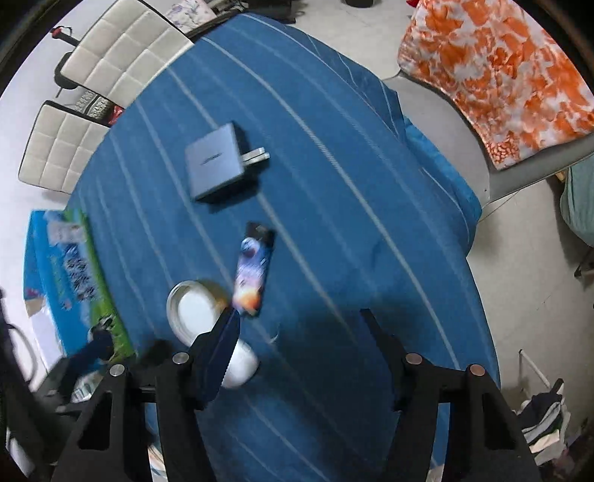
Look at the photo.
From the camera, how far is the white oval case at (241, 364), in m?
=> 0.181 m
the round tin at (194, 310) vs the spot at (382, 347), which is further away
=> the round tin at (194, 310)
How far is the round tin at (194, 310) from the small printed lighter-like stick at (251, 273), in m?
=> 0.066 m
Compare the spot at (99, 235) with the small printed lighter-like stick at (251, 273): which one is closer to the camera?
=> the small printed lighter-like stick at (251, 273)
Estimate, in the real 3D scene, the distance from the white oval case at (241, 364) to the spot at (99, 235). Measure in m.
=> 0.283 m
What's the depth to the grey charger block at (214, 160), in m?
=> 0.173 m
